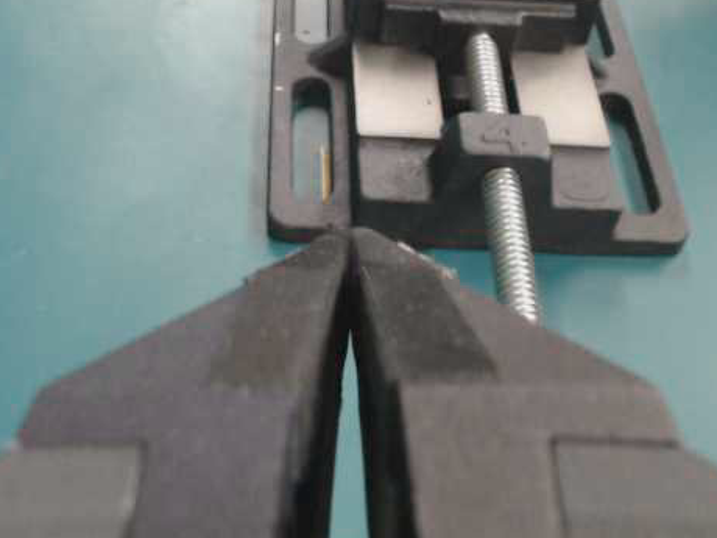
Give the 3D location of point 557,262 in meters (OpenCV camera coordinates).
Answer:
(0.078, -0.003, 0.391)

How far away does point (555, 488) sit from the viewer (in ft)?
0.24

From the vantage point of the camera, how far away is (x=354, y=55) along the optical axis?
40.6 cm

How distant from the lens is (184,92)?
1.399 ft

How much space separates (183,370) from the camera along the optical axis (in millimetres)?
88

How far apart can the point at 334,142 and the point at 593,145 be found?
10.3 centimetres

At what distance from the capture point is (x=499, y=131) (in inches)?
13.51

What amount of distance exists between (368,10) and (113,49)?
121mm

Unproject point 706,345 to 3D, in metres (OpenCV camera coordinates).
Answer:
(0.129, 0.028, 0.374)

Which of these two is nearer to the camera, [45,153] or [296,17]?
[45,153]

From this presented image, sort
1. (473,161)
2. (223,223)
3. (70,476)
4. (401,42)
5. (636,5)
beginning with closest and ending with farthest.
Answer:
(70,476), (473,161), (223,223), (401,42), (636,5)

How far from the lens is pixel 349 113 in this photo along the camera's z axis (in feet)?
1.33

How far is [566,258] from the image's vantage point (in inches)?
15.49

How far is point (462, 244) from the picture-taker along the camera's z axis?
15.16 inches

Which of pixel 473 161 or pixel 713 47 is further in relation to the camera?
pixel 713 47

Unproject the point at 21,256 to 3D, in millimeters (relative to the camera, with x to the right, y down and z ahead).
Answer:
(-125, -4, 362)

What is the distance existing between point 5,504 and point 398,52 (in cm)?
35.9

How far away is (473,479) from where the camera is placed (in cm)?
7.4

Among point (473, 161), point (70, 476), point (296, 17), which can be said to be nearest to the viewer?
point (70, 476)

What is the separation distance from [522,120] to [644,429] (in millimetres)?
280

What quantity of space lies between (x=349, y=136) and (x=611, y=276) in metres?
0.12

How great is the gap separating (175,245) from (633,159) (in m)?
0.20

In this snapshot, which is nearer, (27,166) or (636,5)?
(27,166)
